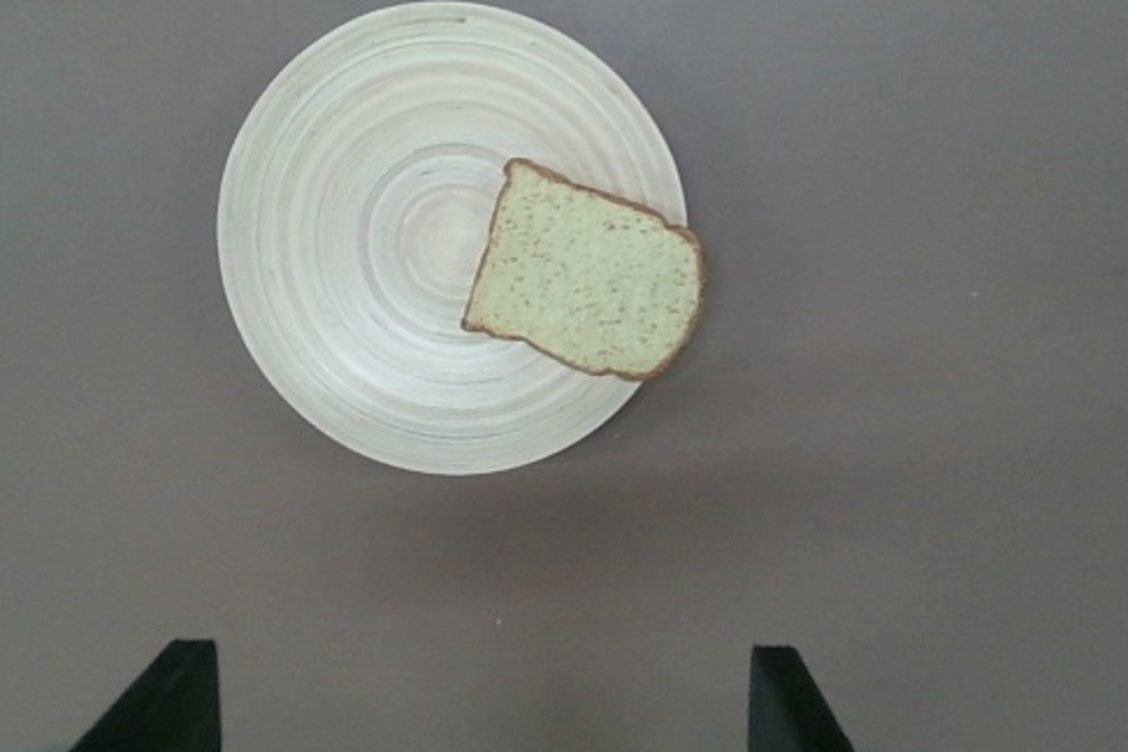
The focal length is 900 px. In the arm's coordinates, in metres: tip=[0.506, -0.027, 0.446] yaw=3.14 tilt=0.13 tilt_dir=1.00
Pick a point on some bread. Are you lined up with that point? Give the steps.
Bread: at (588, 277)
Going straight down, the gripper lands at: (576, 293)
Error right in the image: about 0.007 m
Error up in the image: about 0.011 m
Image right, in the arm's axes = (cos(yaw), sin(yaw)) = (cos(3.14), sin(3.14)) = (-1.000, 0.002)
Image up, in the arm's axes = (-sin(yaw), cos(yaw)) = (-0.002, -1.000)
Move = error right * image right + error up * image up = 0.007 * (-1.000, 0.002) + 0.011 * (-0.002, -1.000) = (-0.007, -0.011) m
New position = tip + move = (0.506, -0.027) + (-0.007, -0.011) = (0.499, -0.038) m
Distance to move = sqrt((-0.007)^2 + (-0.011)^2) = 0.013 m
Lined up (within 0.02 m)? 0.013 < 0.02, so yes
